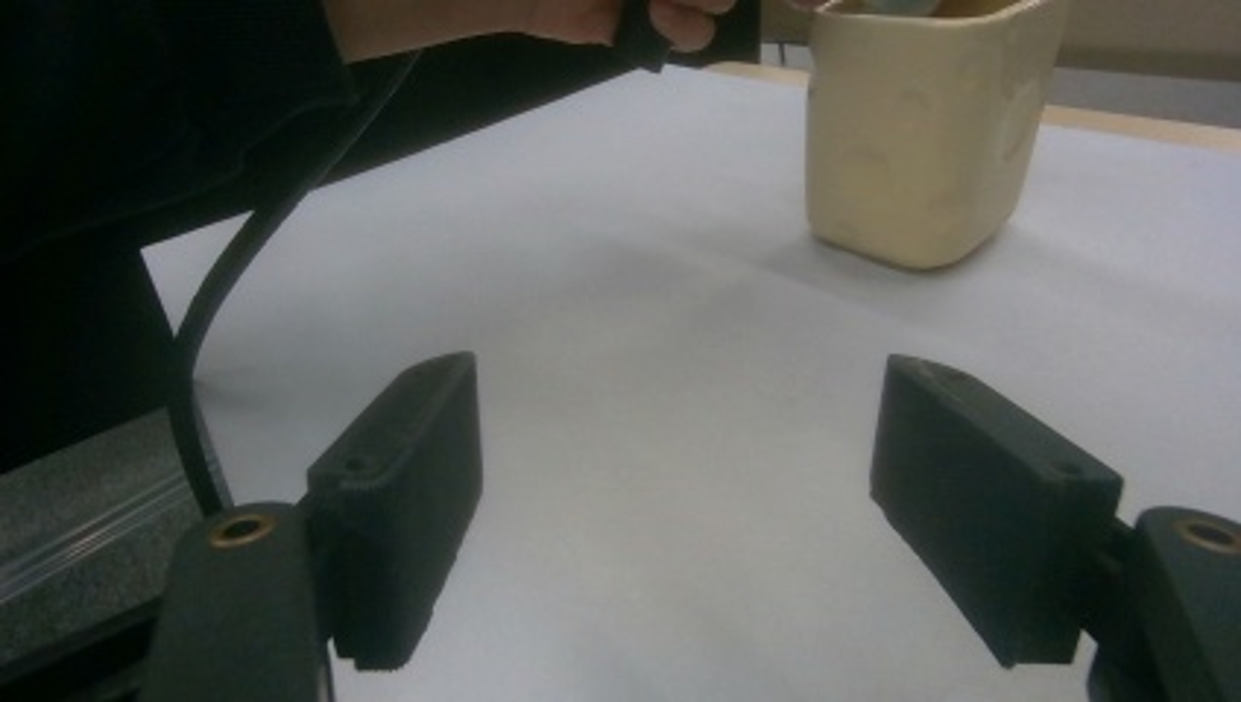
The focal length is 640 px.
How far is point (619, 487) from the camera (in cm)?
22.5
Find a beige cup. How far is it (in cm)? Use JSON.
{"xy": [929, 83], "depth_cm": 24.6}
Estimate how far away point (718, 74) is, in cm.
60.5
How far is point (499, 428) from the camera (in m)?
0.258
